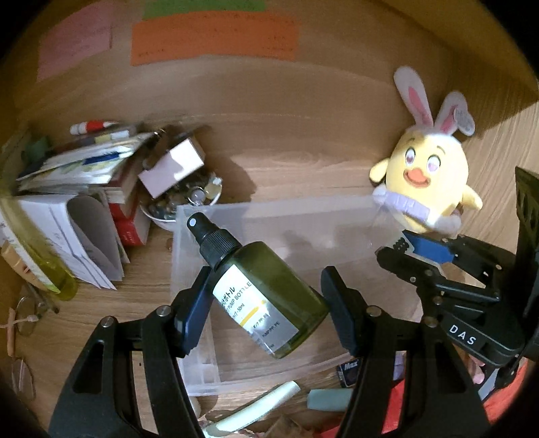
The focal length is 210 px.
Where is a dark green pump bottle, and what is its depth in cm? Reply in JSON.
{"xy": [255, 286], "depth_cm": 8.6}
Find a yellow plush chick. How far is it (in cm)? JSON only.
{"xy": [425, 172], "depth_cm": 24.0}
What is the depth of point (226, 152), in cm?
28.5
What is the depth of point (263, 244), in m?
0.105
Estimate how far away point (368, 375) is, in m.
0.042
